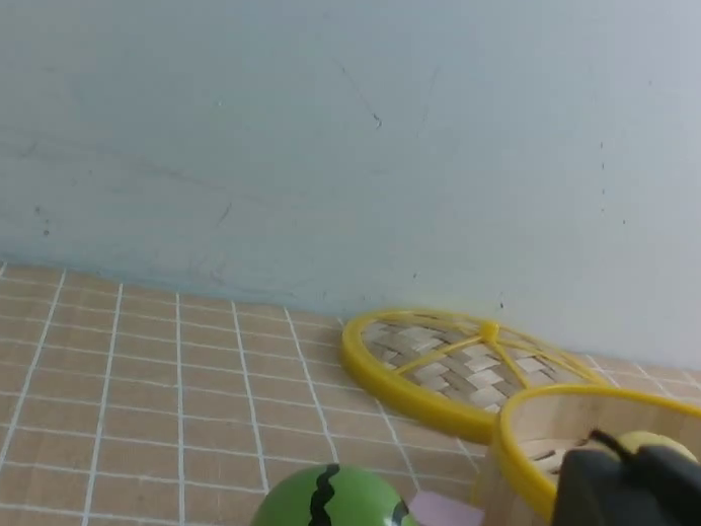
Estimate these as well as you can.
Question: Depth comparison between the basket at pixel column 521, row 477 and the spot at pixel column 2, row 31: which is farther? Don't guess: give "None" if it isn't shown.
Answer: The spot at pixel column 2, row 31.

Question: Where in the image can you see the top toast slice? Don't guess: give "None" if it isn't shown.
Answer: None

